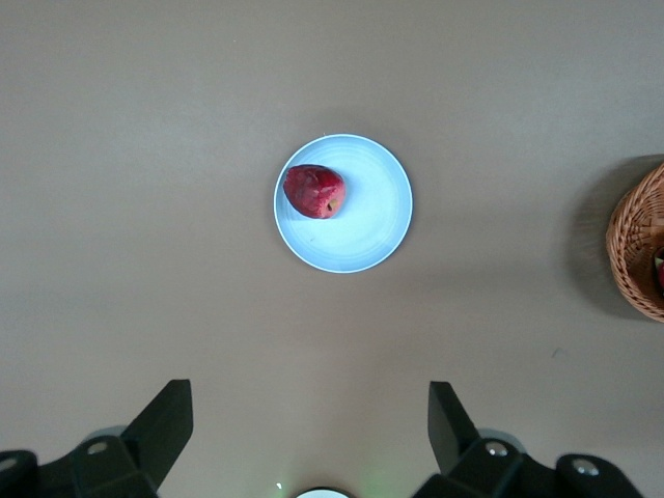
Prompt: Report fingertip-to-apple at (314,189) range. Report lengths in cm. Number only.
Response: 38.7

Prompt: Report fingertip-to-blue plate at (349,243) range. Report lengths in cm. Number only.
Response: 44.8

